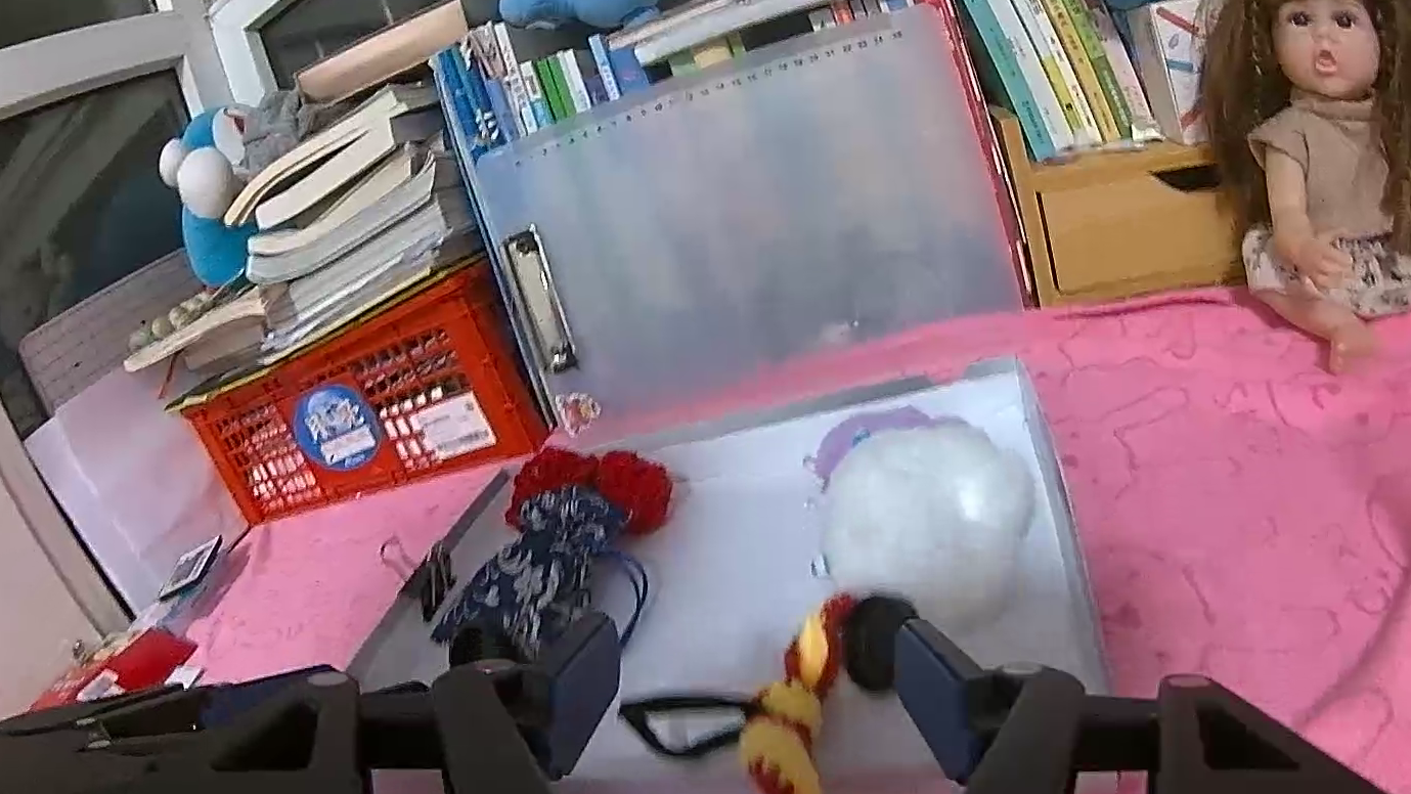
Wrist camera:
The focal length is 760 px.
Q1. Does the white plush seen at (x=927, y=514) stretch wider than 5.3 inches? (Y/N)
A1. N.

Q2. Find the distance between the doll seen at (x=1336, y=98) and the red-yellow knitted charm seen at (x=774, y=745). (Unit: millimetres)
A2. 429 millimetres.

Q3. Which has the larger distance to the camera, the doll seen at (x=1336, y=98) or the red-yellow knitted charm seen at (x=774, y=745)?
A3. The doll.

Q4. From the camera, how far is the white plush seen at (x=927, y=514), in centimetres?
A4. 24.9 centimetres.

